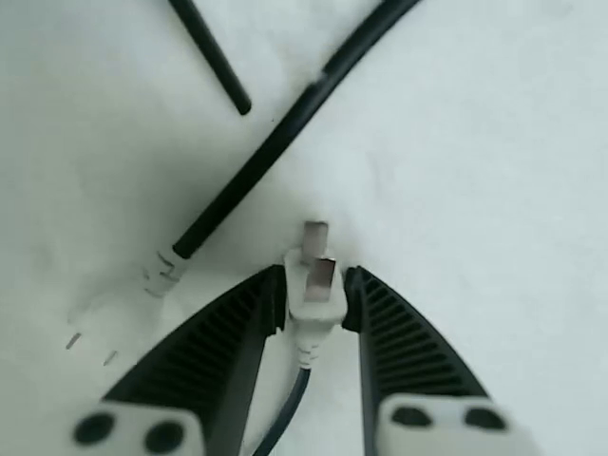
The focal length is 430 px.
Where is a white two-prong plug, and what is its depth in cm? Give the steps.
Pixel: (315, 285)
Opposite edges: (288, 299), (343, 288)
Size in the image = sqrt((343 - 288)^2 + (299 - 288)^2) = 56 px
True size: about 1.5 cm
Distance from the camera = focal length * true size / size in the image = 430 * 1.5 / 56 = 11.5 cm
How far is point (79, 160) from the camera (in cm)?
11.2
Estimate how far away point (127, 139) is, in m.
0.108
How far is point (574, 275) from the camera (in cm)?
12.2
